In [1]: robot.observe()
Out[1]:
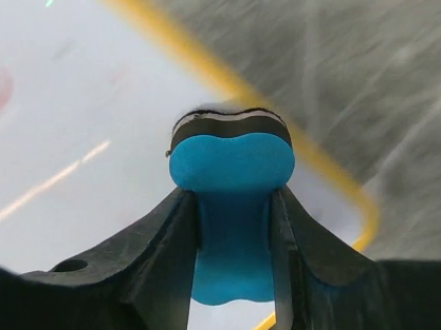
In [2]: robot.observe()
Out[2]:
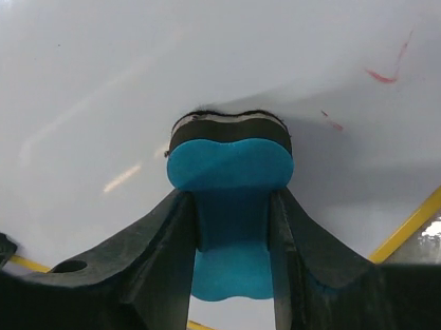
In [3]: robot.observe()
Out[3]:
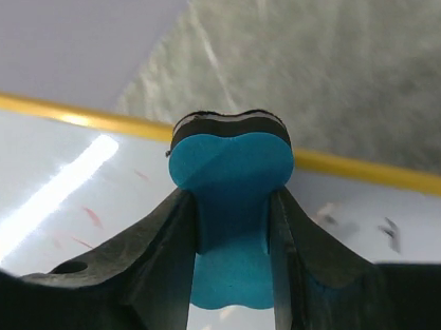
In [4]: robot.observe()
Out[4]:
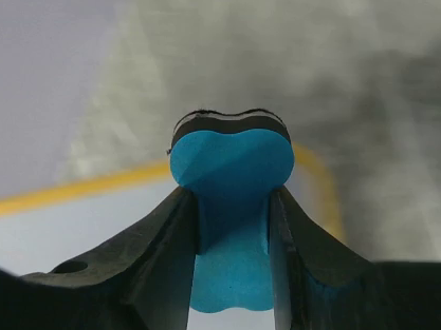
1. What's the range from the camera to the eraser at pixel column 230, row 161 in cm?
roughly 12.4 cm
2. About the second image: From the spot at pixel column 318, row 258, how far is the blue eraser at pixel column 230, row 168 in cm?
roughly 4.7 cm
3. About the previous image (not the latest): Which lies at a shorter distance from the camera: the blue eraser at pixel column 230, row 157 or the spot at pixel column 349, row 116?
the blue eraser at pixel column 230, row 157
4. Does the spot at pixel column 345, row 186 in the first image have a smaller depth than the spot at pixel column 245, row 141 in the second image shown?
no
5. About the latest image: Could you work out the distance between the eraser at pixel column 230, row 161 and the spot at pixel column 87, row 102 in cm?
roughly 26.2 cm
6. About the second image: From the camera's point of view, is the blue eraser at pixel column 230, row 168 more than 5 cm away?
yes
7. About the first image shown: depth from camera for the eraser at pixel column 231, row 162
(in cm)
roughly 12.0 cm
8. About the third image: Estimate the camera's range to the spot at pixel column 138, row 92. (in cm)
roughly 43.8 cm
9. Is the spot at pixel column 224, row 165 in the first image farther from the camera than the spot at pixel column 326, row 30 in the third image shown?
no
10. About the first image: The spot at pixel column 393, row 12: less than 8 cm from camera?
no
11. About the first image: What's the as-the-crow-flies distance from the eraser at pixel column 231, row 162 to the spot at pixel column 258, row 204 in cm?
roughly 1.6 cm
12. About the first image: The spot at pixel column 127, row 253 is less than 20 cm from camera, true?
yes
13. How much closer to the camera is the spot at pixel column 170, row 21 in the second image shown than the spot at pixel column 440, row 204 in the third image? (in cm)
2.4 cm
